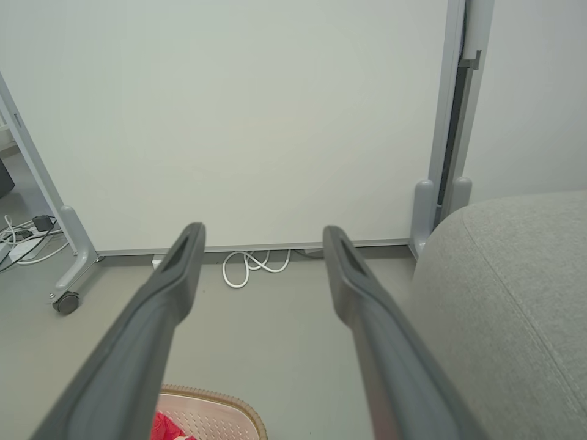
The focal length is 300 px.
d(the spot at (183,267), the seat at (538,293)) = 313 millimeters
